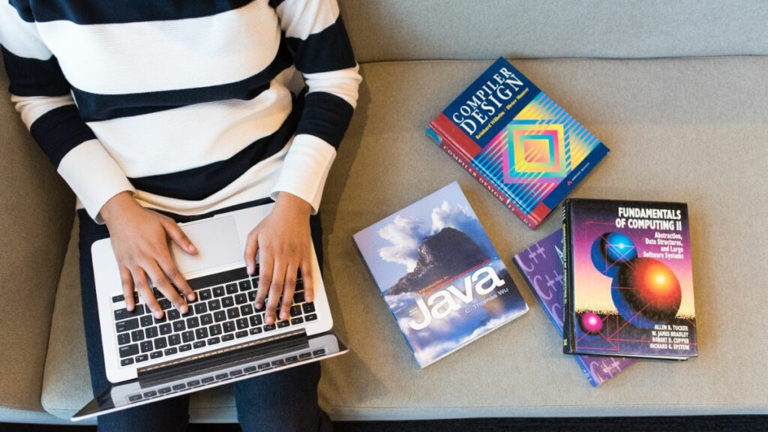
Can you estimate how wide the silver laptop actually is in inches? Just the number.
11.9
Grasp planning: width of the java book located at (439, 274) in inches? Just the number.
7.1
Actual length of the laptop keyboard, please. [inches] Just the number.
10.1
